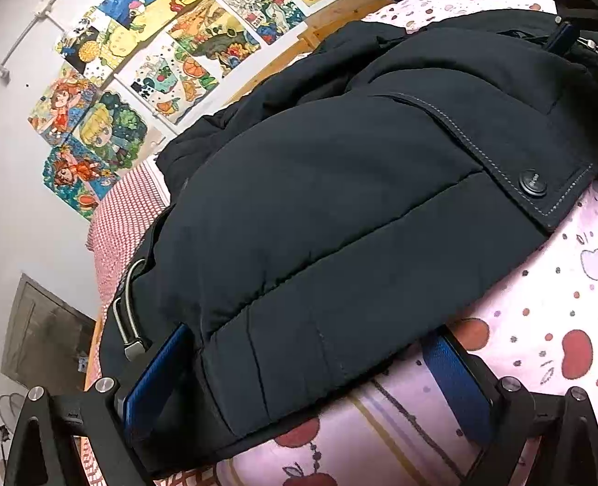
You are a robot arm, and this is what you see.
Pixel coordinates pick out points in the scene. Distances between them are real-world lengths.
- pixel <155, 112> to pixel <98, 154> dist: 30.2 cm.
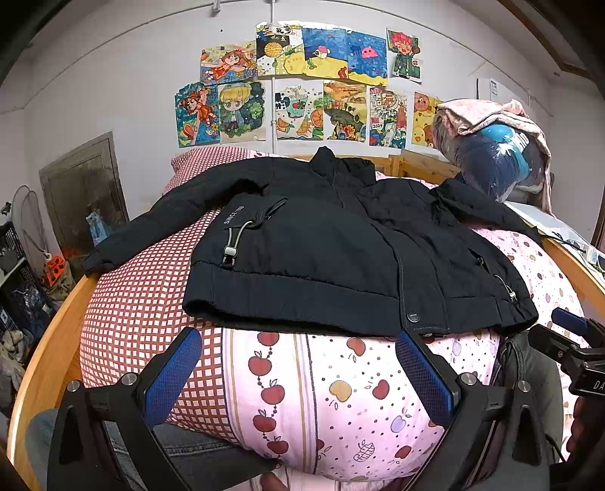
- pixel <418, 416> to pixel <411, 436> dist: 2.4 cm.
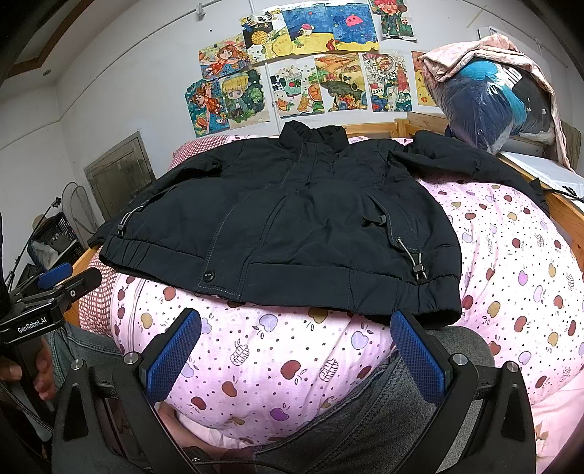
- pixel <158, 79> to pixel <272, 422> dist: 179.3 cm.
